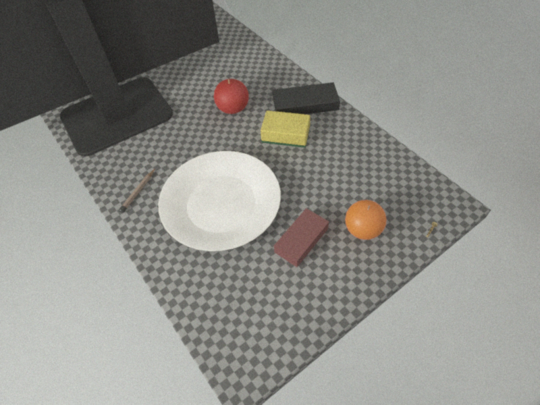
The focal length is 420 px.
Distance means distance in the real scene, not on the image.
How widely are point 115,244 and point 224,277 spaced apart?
4.249ft

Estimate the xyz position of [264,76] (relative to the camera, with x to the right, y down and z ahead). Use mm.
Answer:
(-12, -299, 987)

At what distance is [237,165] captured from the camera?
816mm

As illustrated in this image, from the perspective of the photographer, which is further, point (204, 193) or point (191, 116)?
point (191, 116)

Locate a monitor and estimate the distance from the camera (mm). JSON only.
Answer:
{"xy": [94, 61], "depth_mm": 789}

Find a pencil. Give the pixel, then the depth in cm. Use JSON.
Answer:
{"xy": [136, 192], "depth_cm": 79.5}

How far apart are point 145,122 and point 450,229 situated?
0.650m

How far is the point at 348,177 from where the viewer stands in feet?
2.630

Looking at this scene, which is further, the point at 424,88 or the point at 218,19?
the point at 424,88

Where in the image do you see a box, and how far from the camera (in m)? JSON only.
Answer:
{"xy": [306, 99], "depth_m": 0.896}

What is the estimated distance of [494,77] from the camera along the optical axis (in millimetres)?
2335

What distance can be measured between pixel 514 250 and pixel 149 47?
1.613 meters

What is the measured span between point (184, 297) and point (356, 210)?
1.037 feet

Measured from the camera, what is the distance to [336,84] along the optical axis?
93.30 inches

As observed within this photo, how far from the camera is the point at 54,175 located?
2.087m

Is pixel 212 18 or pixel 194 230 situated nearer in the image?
pixel 194 230

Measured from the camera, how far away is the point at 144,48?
85.5 cm

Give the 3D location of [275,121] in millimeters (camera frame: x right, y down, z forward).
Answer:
(10, -164, 847)

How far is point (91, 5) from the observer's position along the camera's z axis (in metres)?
0.743

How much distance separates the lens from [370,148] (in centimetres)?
84.0

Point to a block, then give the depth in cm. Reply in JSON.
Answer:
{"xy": [301, 237], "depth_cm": 70.3}
